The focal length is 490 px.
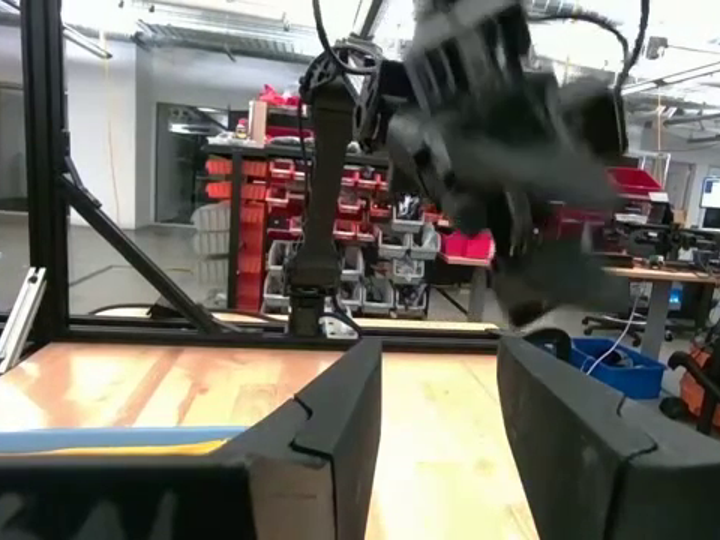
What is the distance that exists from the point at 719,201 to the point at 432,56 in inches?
183.06

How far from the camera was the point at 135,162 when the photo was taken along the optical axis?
17.011 ft

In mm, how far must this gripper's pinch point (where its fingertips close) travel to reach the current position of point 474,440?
454

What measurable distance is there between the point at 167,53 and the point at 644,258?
492.4 cm

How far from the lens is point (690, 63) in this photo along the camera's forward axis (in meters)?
4.67

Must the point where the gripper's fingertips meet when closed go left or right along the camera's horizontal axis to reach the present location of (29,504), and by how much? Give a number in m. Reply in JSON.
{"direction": "left", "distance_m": 0.042}

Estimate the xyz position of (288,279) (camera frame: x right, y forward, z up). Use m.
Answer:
(-0.105, 0.734, -0.014)

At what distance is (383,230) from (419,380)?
5.698 ft

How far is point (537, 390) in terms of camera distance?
81 millimetres

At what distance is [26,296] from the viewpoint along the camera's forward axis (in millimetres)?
662

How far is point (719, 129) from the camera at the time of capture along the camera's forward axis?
5040 millimetres

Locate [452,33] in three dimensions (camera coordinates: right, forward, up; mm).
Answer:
(41, 212, 105)

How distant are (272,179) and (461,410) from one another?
1992 mm

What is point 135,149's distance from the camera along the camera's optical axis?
5.17 meters

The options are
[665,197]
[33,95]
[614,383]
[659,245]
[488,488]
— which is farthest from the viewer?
[665,197]

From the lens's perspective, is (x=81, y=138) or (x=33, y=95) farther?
(x=81, y=138)

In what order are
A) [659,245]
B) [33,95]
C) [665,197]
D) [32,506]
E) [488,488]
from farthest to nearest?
[665,197]
[659,245]
[33,95]
[488,488]
[32,506]

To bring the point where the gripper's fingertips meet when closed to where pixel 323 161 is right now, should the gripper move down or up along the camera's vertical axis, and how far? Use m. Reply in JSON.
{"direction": "up", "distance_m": 0.162}

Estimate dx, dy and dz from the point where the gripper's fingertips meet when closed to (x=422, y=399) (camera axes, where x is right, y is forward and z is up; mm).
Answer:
(61, 498, -144)

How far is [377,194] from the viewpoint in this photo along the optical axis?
232.7 centimetres

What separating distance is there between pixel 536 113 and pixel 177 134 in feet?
18.43

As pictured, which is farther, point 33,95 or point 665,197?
point 665,197

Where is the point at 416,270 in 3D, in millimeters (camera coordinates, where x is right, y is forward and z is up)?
(277, 2354, -3)

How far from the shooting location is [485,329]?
0.86 m

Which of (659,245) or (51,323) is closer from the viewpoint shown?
(51,323)

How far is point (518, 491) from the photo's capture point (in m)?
0.43

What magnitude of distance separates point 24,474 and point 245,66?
580.7cm
